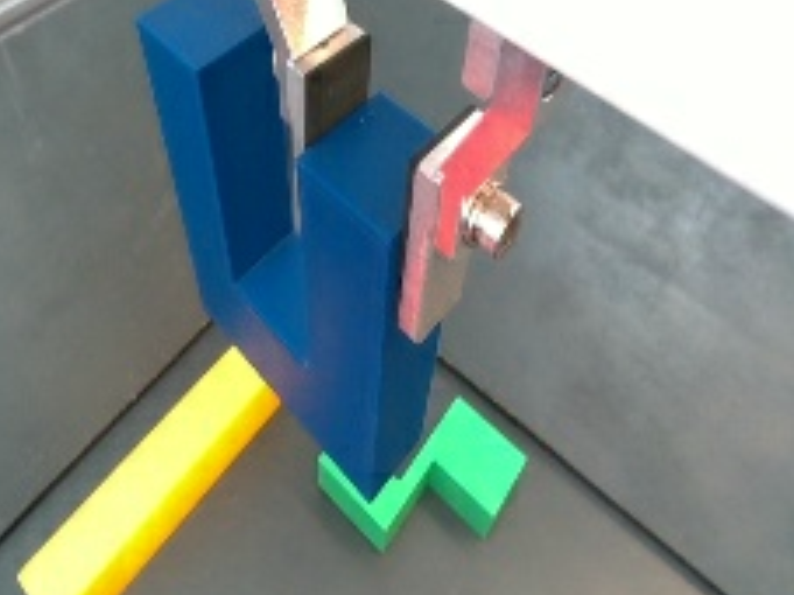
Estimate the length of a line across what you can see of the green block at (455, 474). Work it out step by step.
Actual size: about 12.3 cm
Edge pixels: (352, 517), (517, 449)
Size in the image = sqrt((517 - 352)^2 + (517 - 449)^2) = 178 px
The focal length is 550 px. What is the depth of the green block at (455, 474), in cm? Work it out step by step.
Depth = focal length * actual size / size in the image = 550 * 12.3 / 178 = 38.0 cm
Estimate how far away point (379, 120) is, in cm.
14.7
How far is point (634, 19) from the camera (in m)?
0.06
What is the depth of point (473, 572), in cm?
38.0
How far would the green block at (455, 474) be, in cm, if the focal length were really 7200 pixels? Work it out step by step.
Depth = focal length * actual size / size in the image = 7200 * 12.3 / 178 = 497.5 cm
